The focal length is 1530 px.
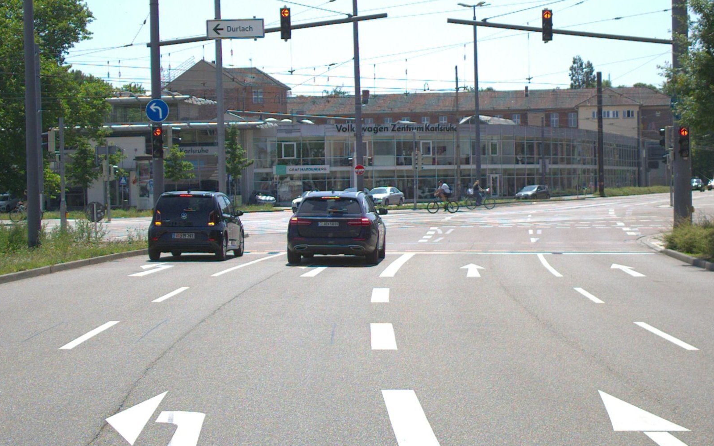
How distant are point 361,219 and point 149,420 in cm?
2006

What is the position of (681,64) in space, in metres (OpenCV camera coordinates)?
(7.00, -3.40, 32.98)

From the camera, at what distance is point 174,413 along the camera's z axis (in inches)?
421

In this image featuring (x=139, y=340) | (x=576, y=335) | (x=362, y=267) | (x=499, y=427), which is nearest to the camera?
(x=499, y=427)

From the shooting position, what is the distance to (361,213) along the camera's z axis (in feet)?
99.2

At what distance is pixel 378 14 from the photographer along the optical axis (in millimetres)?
40148

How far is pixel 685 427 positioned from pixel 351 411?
2.32m

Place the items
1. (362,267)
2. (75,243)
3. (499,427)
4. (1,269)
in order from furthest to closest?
(75,243), (362,267), (1,269), (499,427)

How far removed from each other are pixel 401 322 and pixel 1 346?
481 centimetres

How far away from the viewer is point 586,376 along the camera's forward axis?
42.2 ft

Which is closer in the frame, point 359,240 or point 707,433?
point 707,433

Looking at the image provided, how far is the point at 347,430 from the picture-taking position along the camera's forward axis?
9.85 m

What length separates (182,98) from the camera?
131ft

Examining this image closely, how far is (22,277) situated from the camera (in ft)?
80.8

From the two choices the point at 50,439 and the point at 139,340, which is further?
the point at 139,340

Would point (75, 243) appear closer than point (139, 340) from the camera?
No

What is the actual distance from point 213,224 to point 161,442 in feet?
74.4

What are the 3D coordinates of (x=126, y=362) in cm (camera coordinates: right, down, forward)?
(-205, 124, 1365)

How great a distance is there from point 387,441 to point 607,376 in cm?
387

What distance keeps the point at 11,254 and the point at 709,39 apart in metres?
14.7

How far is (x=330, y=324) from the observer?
17.4 metres

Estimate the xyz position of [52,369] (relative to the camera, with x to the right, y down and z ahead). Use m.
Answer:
(-2.62, 1.25, 13.17)

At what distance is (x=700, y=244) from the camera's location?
3449cm
